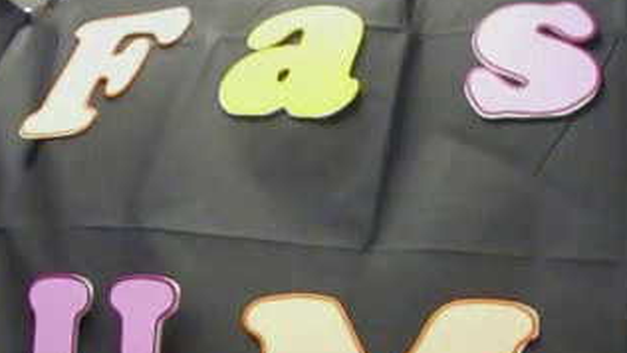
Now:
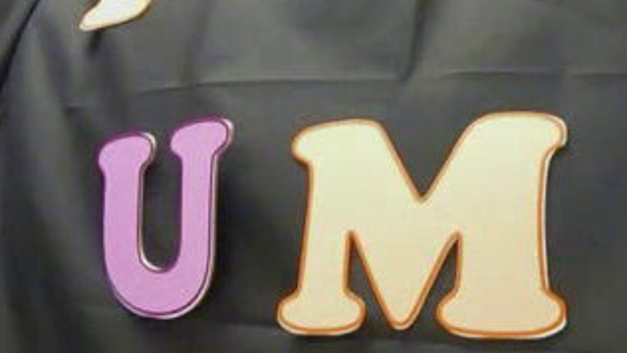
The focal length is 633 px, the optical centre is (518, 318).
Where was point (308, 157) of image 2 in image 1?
[261, 332]
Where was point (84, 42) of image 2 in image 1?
[21, 152]
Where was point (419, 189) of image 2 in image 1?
out of view
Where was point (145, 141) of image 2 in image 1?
[81, 287]
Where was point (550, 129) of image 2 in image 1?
[522, 320]
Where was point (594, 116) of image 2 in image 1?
[567, 304]
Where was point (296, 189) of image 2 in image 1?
out of view
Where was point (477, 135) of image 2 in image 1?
[444, 323]
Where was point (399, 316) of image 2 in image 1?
out of view
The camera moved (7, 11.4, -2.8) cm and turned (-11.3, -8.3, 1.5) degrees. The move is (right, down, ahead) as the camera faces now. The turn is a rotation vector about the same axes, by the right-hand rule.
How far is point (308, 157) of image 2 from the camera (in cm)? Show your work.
In image 1: (261, 332)
Lens distortion: too large to triangulate
Depth ~ 76.8 cm
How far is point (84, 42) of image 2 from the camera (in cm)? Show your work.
In image 1: (21, 152)
Lens distortion: too large to triangulate
Depth ~ 85.2 cm
